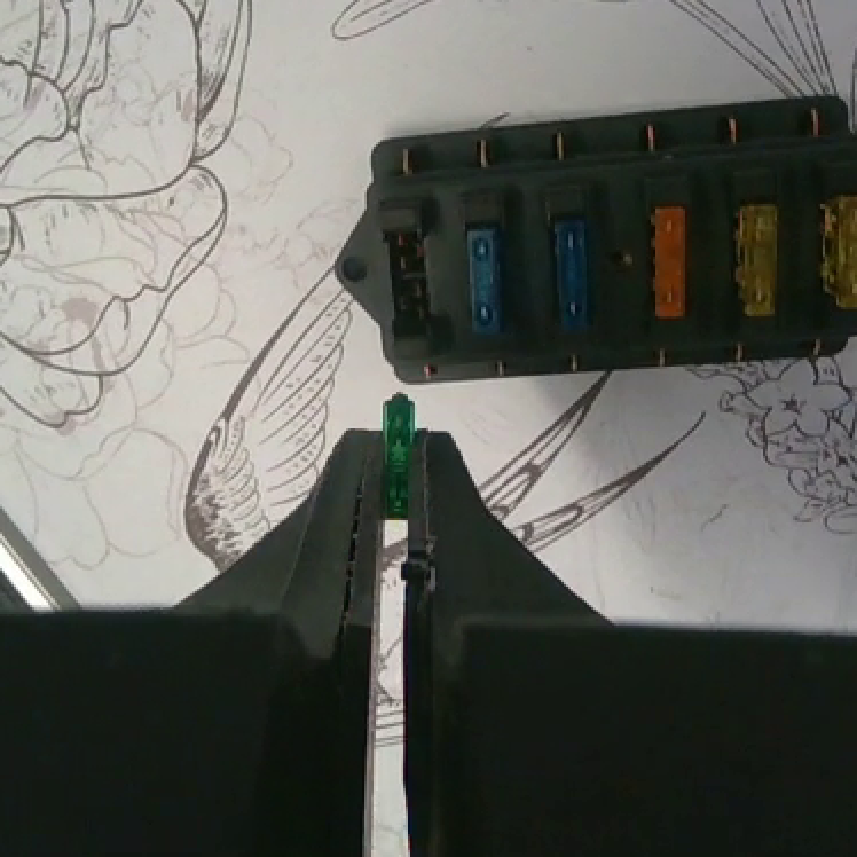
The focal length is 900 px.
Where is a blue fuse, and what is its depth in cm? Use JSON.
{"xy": [482, 241], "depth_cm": 16.3}
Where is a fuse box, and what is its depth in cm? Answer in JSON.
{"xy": [716, 234], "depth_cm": 16.0}
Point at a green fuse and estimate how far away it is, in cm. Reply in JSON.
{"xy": [395, 475], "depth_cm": 12.1}
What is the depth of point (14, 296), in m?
0.213
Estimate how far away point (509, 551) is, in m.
0.093
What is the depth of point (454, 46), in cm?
18.7
